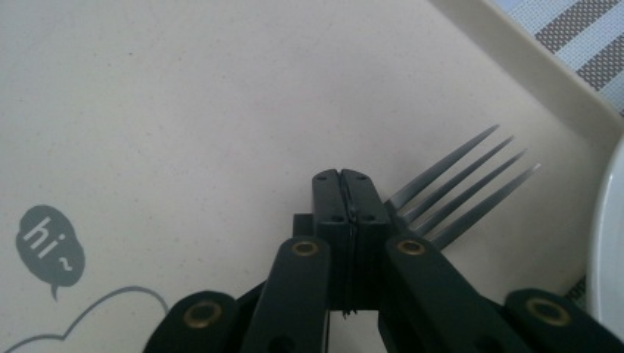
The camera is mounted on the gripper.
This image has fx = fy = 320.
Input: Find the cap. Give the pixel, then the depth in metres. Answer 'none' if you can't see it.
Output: none
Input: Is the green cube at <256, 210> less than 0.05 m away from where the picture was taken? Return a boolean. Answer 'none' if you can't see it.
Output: none
Input: Estimate depth: the spot at pixel <314, 184>.
Output: 0.097 m
Input: depth from camera for the tray at <183, 111>
Answer 'none' if you can't see it.
Output: 0.126 m
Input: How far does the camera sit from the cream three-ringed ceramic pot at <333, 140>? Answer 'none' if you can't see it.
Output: none
